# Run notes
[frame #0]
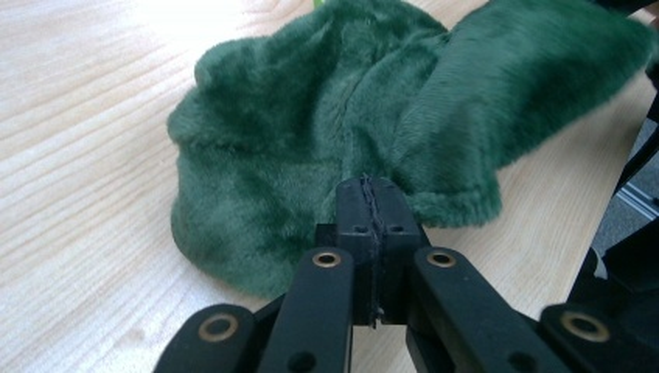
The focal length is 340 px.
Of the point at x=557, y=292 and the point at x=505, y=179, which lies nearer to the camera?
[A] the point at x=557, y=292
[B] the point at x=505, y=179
A
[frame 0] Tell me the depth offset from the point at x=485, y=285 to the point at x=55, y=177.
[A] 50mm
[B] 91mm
B
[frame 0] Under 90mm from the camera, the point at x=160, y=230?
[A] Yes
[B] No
B
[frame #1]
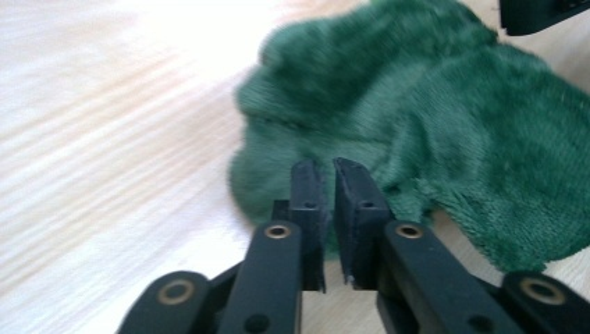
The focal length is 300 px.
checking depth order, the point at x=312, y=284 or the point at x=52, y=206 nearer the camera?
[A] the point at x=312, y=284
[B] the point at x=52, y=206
A
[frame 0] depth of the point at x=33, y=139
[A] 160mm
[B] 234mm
A
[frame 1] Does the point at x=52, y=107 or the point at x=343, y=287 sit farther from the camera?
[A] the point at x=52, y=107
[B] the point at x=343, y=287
A
